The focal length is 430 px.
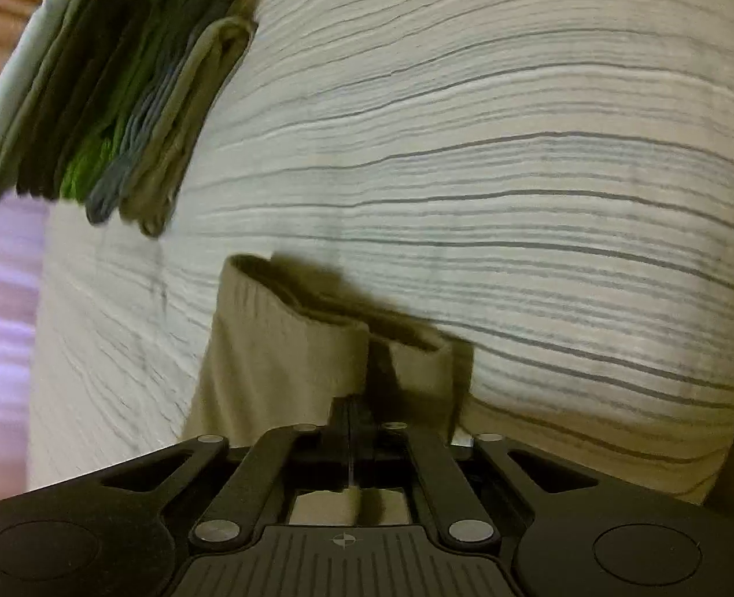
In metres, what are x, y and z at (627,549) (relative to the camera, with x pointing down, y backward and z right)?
(0.037, -0.048, 0.039)

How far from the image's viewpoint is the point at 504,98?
0.168m

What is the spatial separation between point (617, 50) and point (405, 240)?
130 millimetres

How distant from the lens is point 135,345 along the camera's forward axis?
1.430 ft

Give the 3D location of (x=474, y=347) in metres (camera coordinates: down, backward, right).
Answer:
(0.019, -0.169, 0.043)

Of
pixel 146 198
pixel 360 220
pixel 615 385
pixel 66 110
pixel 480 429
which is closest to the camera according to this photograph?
pixel 615 385

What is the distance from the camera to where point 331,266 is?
23.4 centimetres

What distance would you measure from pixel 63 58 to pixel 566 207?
408 mm

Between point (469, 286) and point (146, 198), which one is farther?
point (146, 198)

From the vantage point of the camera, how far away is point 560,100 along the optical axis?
0.493ft

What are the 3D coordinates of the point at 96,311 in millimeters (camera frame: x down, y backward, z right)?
(18, -547, -392)

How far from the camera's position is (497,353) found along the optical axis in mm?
162

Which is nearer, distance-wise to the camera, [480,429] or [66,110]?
[480,429]

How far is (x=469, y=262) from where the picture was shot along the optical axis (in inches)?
6.93

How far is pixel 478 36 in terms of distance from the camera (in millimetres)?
180

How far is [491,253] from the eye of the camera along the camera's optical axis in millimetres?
168

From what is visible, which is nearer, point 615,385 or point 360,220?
point 615,385

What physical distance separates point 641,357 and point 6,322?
1.746 metres

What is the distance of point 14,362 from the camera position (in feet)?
3.813

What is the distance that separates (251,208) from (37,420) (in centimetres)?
104.3

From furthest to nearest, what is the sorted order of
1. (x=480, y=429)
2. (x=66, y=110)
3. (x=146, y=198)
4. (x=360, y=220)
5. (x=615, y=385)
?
(x=146, y=198), (x=66, y=110), (x=360, y=220), (x=480, y=429), (x=615, y=385)

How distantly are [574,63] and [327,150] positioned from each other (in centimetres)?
14.8

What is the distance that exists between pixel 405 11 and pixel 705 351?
23.0cm
